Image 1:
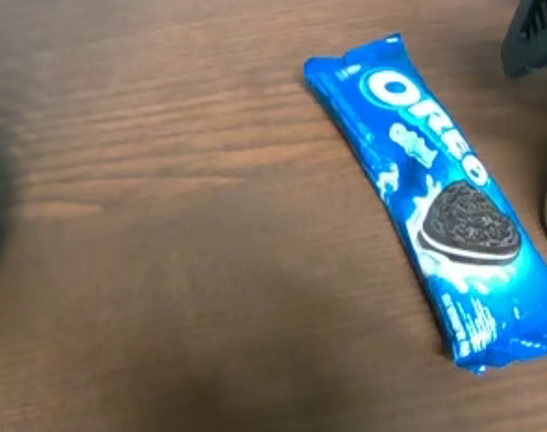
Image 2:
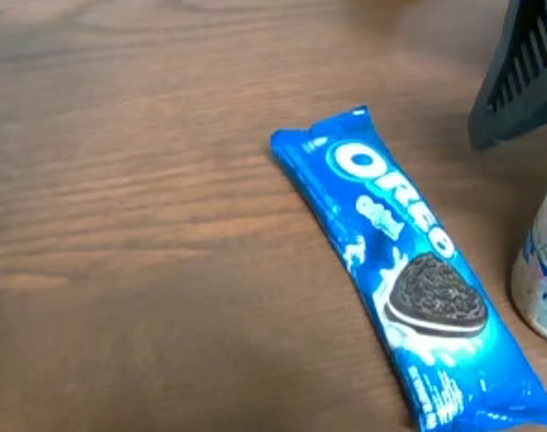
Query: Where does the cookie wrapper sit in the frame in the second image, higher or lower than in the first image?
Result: lower
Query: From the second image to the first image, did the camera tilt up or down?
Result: down
